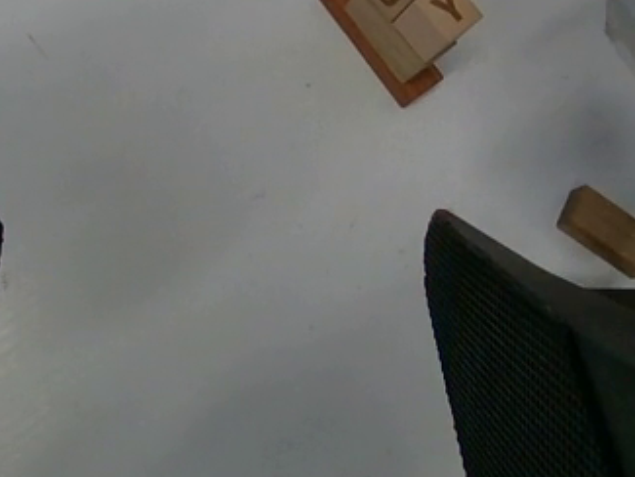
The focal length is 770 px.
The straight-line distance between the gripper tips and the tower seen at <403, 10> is 304 millimetres.
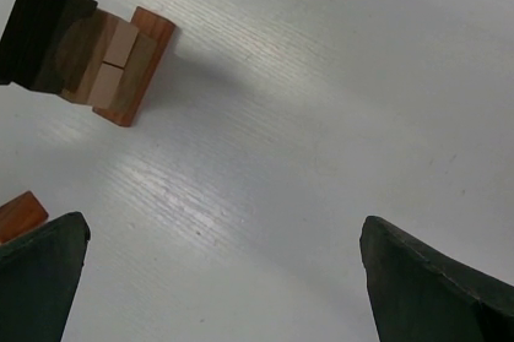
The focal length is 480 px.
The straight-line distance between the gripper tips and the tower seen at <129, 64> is 223 millimetres.
